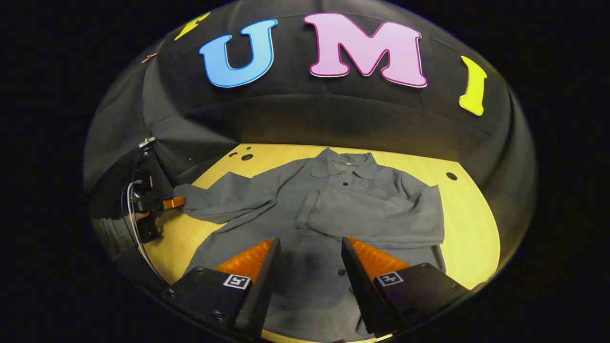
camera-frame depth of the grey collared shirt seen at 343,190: Close to 0.390 m.
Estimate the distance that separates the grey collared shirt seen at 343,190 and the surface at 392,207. Roughly 0.138 m in a straight line.
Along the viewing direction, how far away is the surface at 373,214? The camera is 0.317 m from the surface at 373,214.
